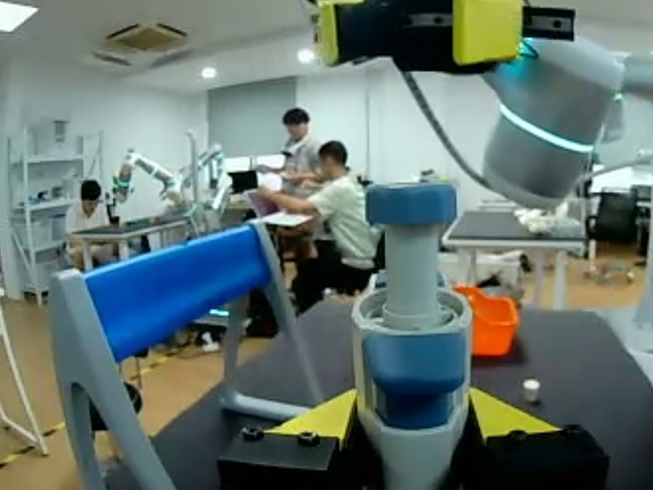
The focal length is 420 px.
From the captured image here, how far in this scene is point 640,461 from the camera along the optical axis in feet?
1.11

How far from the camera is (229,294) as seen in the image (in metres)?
0.43

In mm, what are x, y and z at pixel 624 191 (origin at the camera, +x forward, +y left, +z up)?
(4306, -3692, 679)

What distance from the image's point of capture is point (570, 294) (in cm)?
328.8

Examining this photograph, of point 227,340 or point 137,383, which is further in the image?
point 137,383

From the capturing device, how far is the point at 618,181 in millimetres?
4521

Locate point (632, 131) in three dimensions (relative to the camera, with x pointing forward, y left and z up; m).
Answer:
(4.381, -3.989, 1.535)

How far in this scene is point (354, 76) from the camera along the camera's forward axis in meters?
5.51

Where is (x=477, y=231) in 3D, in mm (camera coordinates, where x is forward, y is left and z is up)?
(2189, -816, 74)

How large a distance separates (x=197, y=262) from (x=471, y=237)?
1819 millimetres

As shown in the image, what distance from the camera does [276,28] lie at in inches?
157.48

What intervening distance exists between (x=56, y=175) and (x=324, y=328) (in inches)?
179.02

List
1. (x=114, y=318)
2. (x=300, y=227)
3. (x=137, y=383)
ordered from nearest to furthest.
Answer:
(x=114, y=318)
(x=137, y=383)
(x=300, y=227)

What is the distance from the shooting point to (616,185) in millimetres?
4533

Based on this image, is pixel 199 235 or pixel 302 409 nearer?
pixel 302 409

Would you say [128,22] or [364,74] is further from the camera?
[364,74]

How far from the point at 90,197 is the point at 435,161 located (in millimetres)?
4141

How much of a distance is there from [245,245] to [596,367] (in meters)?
0.58

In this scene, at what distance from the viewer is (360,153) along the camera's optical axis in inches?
223.10

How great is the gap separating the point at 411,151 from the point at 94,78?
14.079 feet

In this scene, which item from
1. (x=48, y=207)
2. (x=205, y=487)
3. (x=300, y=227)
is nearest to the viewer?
(x=205, y=487)

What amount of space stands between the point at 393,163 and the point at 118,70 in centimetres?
385.2

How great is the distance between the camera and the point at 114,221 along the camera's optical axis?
15.448ft
